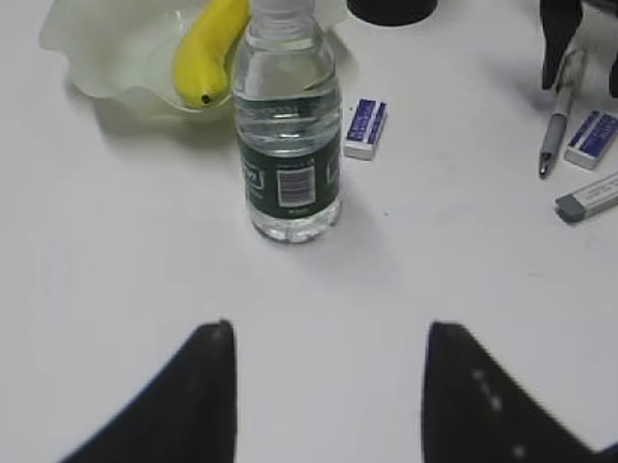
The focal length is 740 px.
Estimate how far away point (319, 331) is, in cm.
40.4
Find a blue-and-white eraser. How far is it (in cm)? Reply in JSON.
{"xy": [369, 118], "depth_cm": 50.7}
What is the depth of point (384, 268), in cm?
43.1
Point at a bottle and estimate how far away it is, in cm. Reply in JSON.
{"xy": [286, 84], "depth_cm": 35.8}
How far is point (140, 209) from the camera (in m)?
0.470
